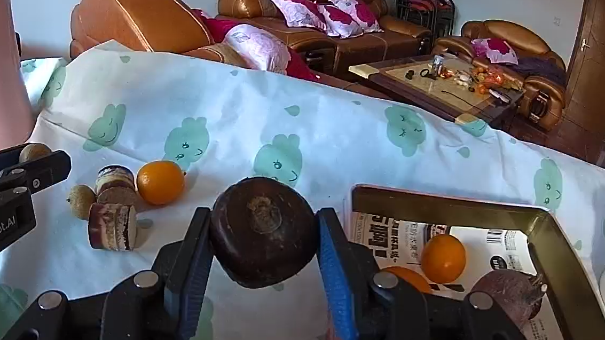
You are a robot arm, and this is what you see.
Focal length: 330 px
1. width of the dark round fruit at (262, 223)? Use centimetres. No need to be exact. Say it as you would aloud.
four centimetres
2. What's the depth of the small brown round fruit at (81, 197) in this frame? Use centimetres. No need to be exact. Say it as you would aloud.
twenty-two centimetres
3. camera to the dark round fruit at (262, 223) distance pls
Use centimetres. No need to be exact. Say it as you would aloud.
eleven centimetres
